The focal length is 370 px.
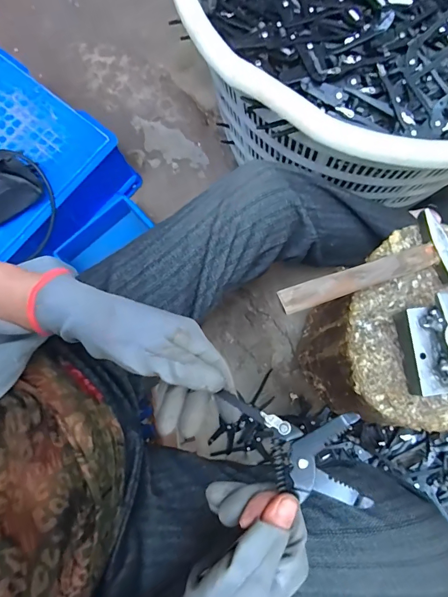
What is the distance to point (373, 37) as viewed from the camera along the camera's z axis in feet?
1.61

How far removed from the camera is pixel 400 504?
31.4 centimetres

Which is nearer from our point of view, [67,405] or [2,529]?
[2,529]

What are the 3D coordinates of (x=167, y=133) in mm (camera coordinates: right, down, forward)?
(-126, -376, 873)

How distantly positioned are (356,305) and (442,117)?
28.4 cm

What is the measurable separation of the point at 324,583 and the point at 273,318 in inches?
19.25

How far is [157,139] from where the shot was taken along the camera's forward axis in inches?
34.54

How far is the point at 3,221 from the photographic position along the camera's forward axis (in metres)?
0.67

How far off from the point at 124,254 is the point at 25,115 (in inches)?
18.76

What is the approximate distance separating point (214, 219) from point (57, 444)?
0.958 ft

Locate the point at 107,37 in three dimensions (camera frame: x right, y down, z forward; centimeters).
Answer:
(-28.4, -64.1, 96.1)

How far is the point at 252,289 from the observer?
759mm

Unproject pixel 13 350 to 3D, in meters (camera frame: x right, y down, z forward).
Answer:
(-0.166, 0.042, 0.298)

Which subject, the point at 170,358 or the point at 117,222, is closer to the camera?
the point at 170,358

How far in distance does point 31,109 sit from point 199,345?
2.314ft

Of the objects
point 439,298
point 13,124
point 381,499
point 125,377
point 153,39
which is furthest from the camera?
point 153,39

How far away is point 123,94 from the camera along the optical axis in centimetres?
91.9

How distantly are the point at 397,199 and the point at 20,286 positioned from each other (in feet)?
1.96

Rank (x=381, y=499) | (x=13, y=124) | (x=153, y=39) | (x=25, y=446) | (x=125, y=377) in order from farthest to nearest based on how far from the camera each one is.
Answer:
(x=153, y=39) > (x=13, y=124) > (x=125, y=377) > (x=381, y=499) > (x=25, y=446)

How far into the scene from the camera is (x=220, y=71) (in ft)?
1.57

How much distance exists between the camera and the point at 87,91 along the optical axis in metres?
0.94

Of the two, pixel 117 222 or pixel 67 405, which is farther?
pixel 117 222

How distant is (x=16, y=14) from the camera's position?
3.284 feet
